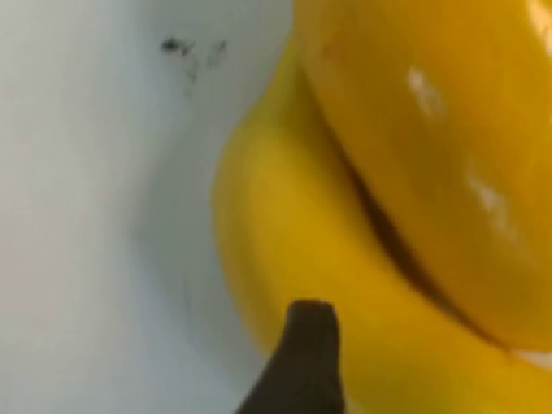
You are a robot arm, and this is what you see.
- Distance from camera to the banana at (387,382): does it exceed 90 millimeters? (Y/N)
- Y
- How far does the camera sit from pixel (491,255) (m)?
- The camera is 0.148 meters from pixel (491,255).
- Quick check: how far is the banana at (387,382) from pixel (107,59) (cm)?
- ~10.7 centimeters
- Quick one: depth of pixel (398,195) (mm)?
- About 157 millimeters from the camera.
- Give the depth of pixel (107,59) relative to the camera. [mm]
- It's 201 millimeters away.
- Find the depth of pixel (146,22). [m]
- That's 0.200 meters.
